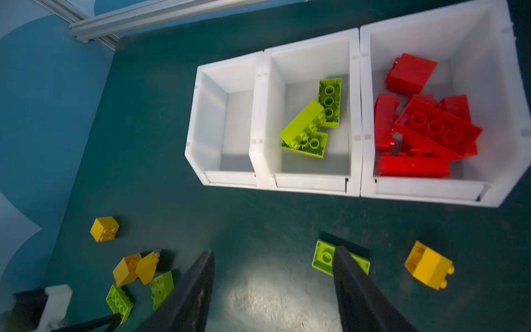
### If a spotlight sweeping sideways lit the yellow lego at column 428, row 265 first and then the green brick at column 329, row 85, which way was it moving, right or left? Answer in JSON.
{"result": "left"}

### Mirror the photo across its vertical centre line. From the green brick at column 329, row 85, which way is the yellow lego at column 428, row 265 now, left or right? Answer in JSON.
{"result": "left"}

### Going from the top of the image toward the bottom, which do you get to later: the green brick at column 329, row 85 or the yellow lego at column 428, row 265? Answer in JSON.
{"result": "the yellow lego"}

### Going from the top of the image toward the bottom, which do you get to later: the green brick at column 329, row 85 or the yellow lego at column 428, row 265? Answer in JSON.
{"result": "the yellow lego"}

